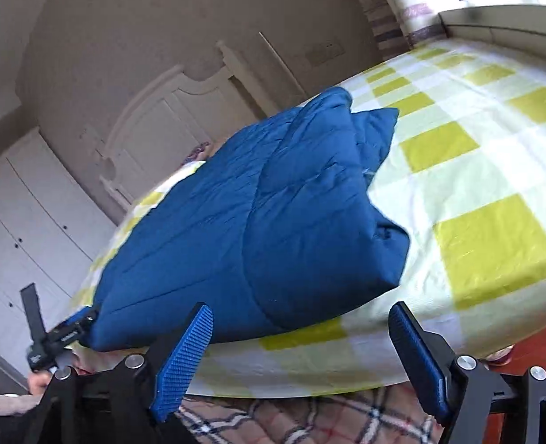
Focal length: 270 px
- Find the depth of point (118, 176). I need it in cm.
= 183.0
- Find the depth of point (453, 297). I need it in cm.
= 9.6
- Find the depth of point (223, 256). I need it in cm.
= 17.6
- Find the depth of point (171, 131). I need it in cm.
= 150.9
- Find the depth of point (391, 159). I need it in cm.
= 19.9
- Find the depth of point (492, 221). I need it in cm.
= 10.3
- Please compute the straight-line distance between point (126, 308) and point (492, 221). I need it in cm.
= 29.4
